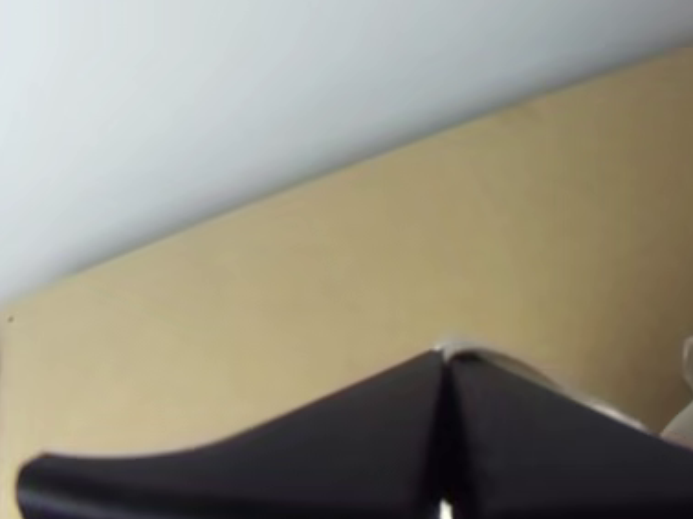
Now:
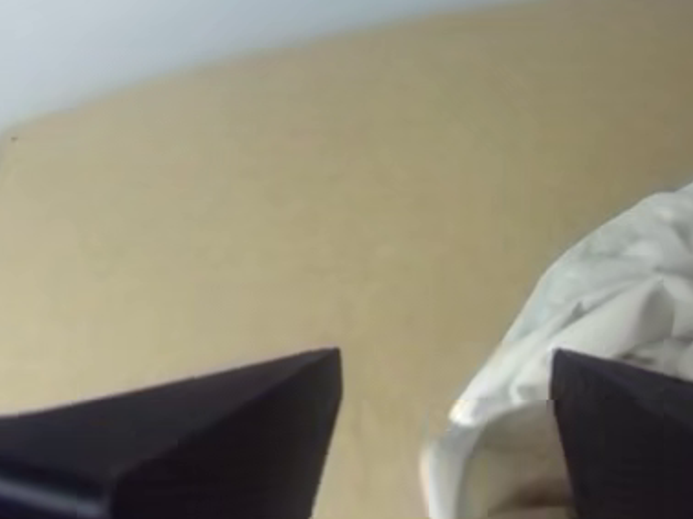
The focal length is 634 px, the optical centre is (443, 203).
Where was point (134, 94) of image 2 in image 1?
[106, 269]
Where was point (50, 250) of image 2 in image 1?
[74, 427]
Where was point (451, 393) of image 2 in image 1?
hidden
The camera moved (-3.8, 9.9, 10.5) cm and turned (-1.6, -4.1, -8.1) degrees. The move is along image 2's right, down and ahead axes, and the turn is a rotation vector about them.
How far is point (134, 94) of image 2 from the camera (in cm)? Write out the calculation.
Same point in image 1: (106, 269)
Lens distortion: too large to triangulate
Estimated depth ≈ 49.3 cm
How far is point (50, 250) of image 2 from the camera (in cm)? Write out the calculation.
Same point in image 1: (74, 427)
Lens distortion: too large to triangulate
Estimated depth ≈ 35.3 cm
